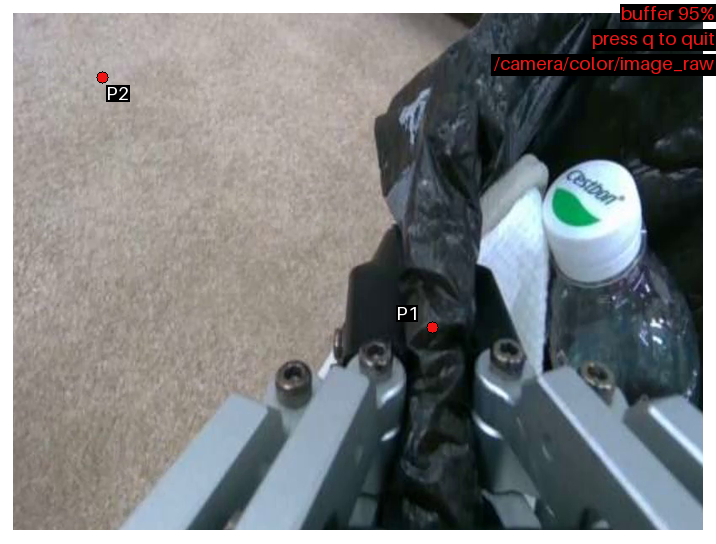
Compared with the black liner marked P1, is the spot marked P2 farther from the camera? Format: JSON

{"value": true}

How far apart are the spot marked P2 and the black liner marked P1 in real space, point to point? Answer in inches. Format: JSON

{"value_in": 23.6}

